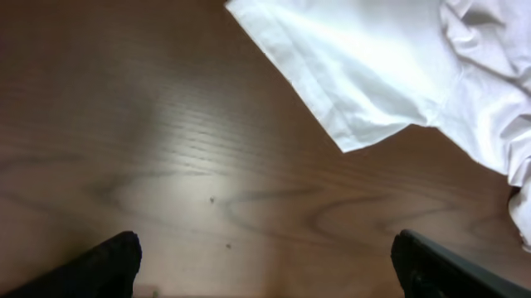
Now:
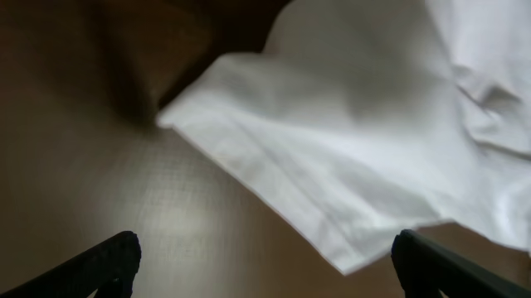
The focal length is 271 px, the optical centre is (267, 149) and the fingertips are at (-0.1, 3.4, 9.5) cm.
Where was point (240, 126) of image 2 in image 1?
[278, 21]
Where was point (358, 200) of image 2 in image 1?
[361, 96]
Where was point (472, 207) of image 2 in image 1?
[454, 117]
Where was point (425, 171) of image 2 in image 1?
[416, 78]
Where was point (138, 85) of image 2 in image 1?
out of view
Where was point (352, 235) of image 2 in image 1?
[353, 123]
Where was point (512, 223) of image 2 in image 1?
[490, 141]
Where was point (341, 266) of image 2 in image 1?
[342, 145]
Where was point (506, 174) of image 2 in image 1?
[485, 90]
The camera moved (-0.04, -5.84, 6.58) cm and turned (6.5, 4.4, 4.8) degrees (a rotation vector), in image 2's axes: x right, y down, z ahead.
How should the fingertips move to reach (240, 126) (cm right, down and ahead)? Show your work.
In image 1: (278, 21)
Lens distortion: small
Without the rotation = (278, 21) rotated by (-6.5, -4.4, -4.8) degrees = (248, 57)
Parallax in y = 57 - 126 = -69 px
Pixels from centre = 57 - 149 = -92 px
Depth = (focal length * move down - pixels from centre * move ahead) / parallax = (271 * (-5.84) - (-92) * 6.58) / (-69) = (-1582.64 - (-605.36)) / (-69) = -977.28 / (-69) = 14.2 cm
Right of the camera = (x - centre x) * depth / focal length = (240 - 267) * 14.2 / 271 = -1.4 cm
Down from the camera = (y - centre y) * depth / focal length = (126 - 149) * 14.2 / 271 = -1.2 cm
Offset = (right, down, depth) - fingertips = (-1.4, -1.2, 14.2) - (-0.1, 3.4, 9.5) = (-1.3, -4.6, 4.7) cm
Is that point where the fingertips would close? no
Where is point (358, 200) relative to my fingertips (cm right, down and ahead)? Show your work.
In image 1: (361, 96)
Lens distortion: small
Without the rotation = (361, 96) rotated by (-6.5, -4.4, -4.8) degrees = (334, 122)
Parallax in y = 122 - 200 = -78 px
Pixels from centre = 122 - 149 = -27 px
Depth = (focal length * move down - pixels from centre * move ahead) / parallax = (271 * (-5.84) - (-27) * 6.58) / (-78) = (-1582.64 - (-177.66)) / (-78) = -1404.98 / (-78) = 18.0 cm
Right of the camera = (x - centre x) * depth / focal length = (358 - 267) * 18.0 / 271 = 6.0 cm
Down from the camera = (y - centre y) * depth / focal length = (200 - 149) * 18.0 / 271 = 3.4 cm
Offset = (right, down, depth) - fingertips = (6.0, 3.4, 18.0) - (-0.1, 3.4, 9.5) = (6.1, 0.0, 8.5) cm
Is that point where the fingertips would close? no
